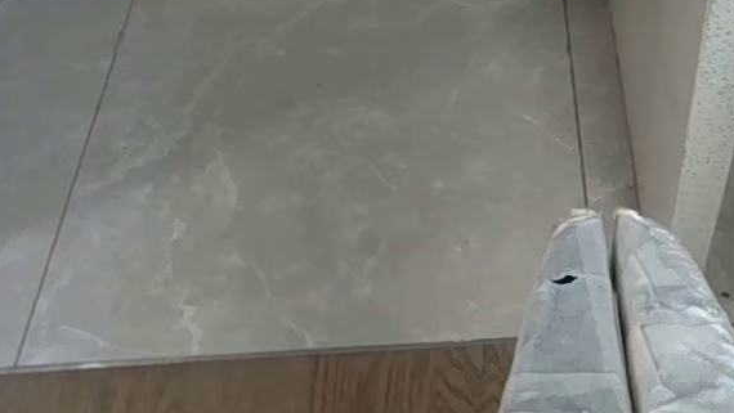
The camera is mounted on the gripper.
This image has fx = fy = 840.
What's the camera depth reading for the surface at <125, 122>, in mm? The estimated depth of the surface at <125, 122> from the camera is 1150 millimeters.
What's the distance from my viewpoint to the surface at <694, 97>, in mm? In camera coordinates, the surface at <694, 97> has a depth of 595 millimeters.
400 millimeters — is the surface at <319, 328> closer than that to the camera? Write 1 for yes and 0 for no. 0
The surface at <394, 394> or the surface at <253, 95>: which one is farther away from the camera? Looking at the surface at <394, 394> and the surface at <253, 95>, the one further back is the surface at <253, 95>.
What distance separates the surface at <106, 259> from the camera, in mm? The surface at <106, 259> sits 1014 millimeters from the camera.
